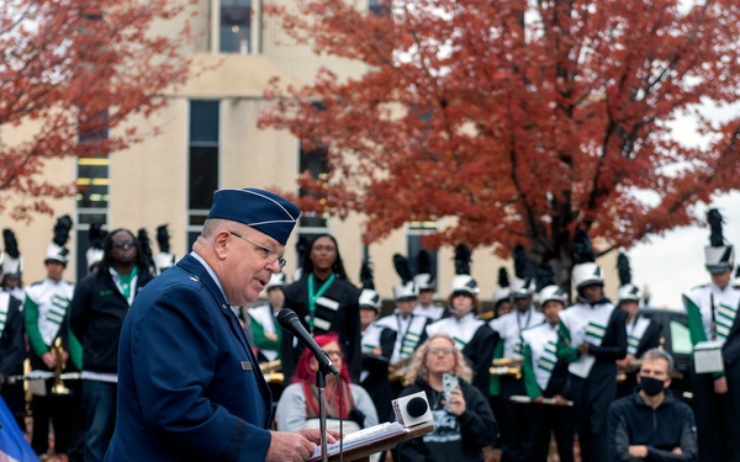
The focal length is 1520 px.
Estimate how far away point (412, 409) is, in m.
6.078
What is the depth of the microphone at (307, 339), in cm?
540.2
